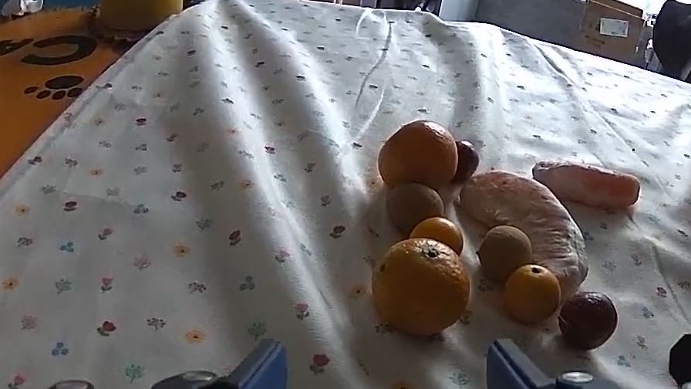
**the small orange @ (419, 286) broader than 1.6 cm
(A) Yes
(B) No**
(A)

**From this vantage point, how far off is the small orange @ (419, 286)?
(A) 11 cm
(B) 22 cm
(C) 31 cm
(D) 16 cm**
(B)

